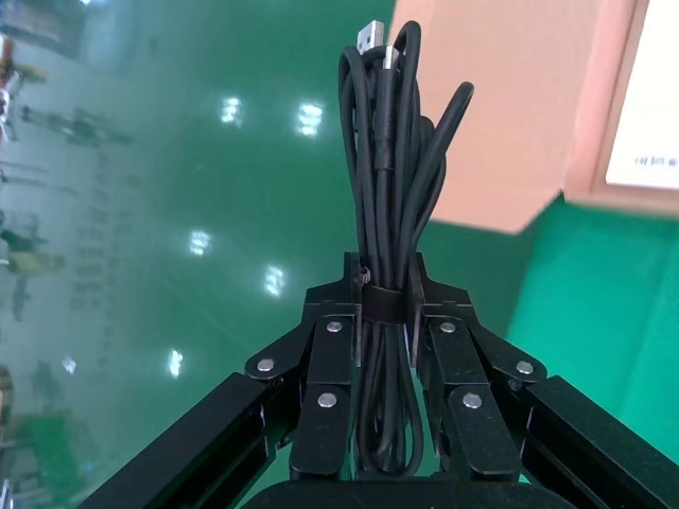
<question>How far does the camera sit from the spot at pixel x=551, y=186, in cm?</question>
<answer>38.2</answer>
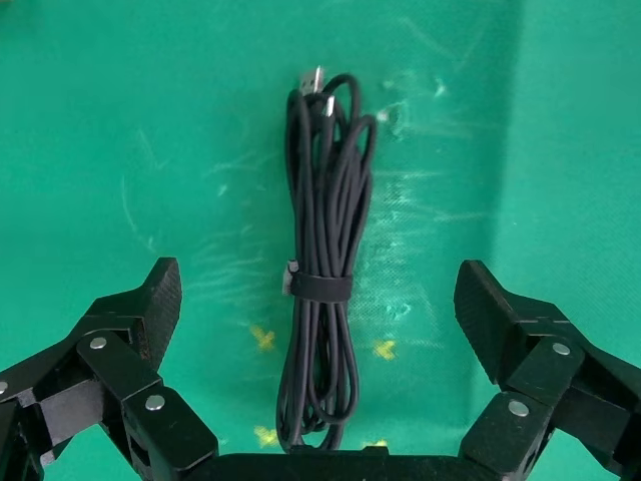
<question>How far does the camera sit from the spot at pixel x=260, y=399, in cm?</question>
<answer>23.9</answer>
